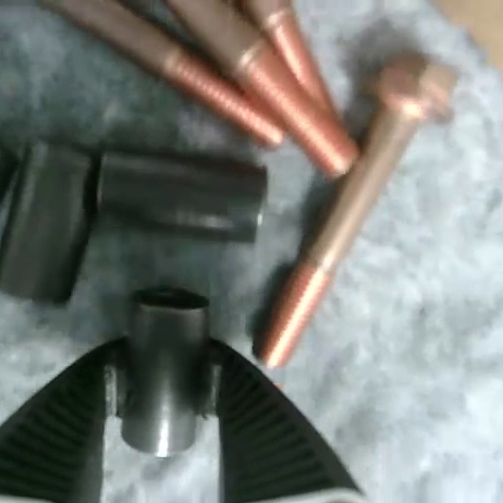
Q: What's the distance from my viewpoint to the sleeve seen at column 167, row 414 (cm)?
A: 10.4
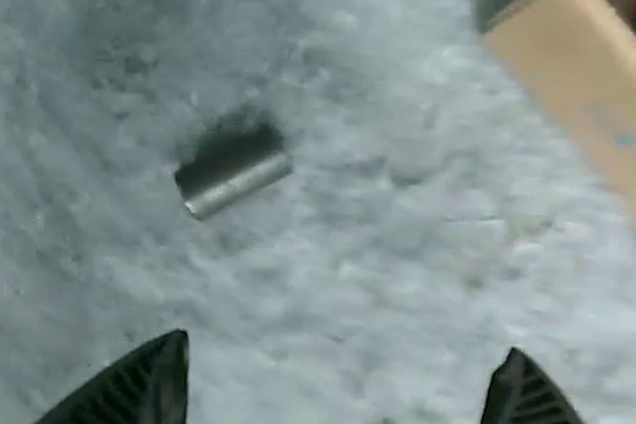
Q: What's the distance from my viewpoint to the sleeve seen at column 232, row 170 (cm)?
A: 19.0
